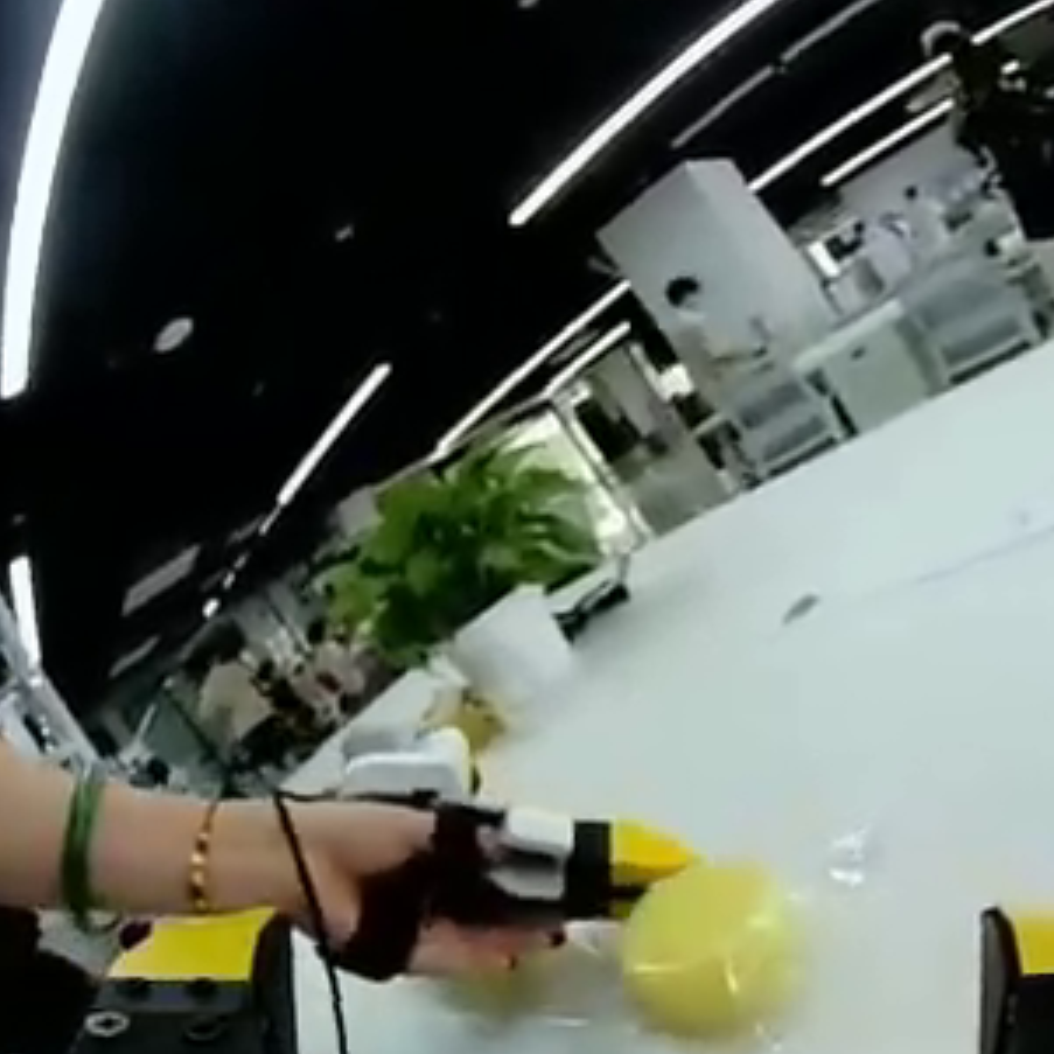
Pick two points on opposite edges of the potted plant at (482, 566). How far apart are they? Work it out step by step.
True size ≈ 30.4 cm
Endpoints: (422, 661), (547, 466)
Size in pixels = √((547 - 422)² + (661 - 466)²) = 232 px
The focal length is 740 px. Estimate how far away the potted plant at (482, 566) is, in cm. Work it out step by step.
Depth = focal length · true size / size in pixels = 740 · 30.4 / 232 = 97.0 cm
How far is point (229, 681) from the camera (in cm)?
539.1
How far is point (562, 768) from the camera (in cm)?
66.3
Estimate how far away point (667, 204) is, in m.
5.19
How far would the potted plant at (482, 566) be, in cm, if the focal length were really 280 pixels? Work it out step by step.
Depth = focal length · true size / size in pixels = 280 · 30.4 / 232 = 36.7 cm
